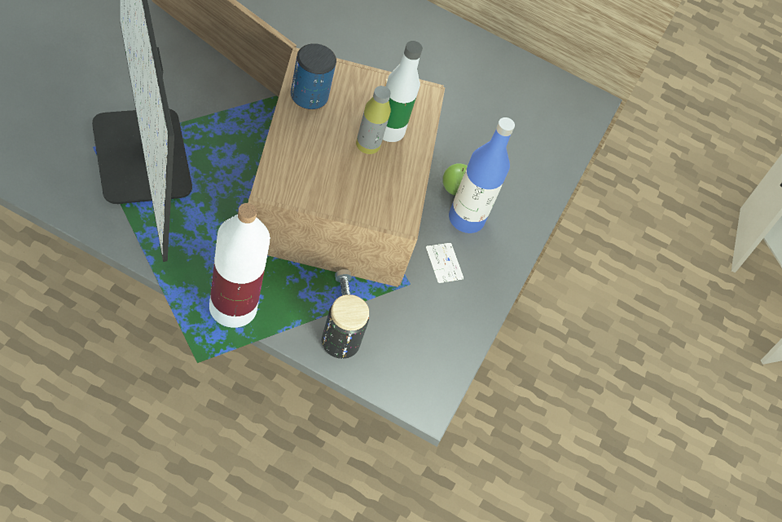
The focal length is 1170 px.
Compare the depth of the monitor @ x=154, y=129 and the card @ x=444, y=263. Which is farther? card
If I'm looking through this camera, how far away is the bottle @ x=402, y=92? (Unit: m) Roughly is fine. 2.1
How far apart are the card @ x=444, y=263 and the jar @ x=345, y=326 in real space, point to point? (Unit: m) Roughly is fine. 0.3
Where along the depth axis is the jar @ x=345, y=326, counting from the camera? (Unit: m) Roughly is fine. 2.1
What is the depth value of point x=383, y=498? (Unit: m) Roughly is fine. 3.0
